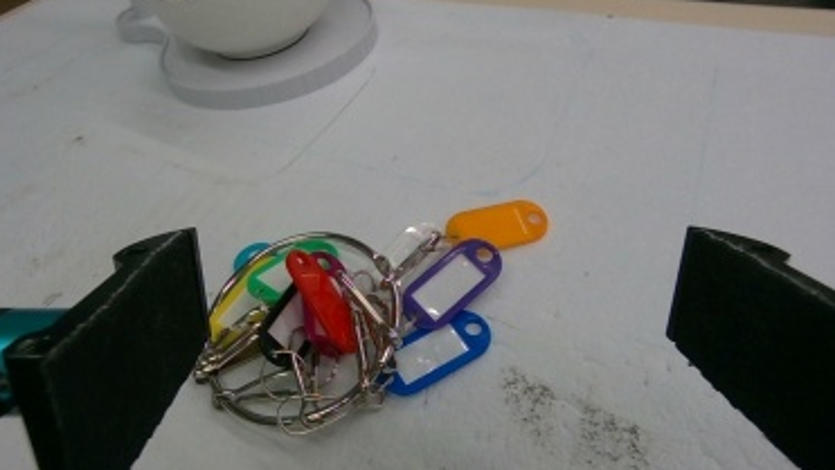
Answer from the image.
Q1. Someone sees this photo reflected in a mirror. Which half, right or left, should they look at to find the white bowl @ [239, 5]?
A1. right

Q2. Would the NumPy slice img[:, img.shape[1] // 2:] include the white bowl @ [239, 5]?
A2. no

